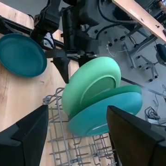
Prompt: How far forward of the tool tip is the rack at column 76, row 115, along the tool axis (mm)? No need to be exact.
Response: 263mm.

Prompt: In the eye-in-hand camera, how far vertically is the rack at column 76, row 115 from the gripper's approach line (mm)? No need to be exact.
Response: Down 171mm.

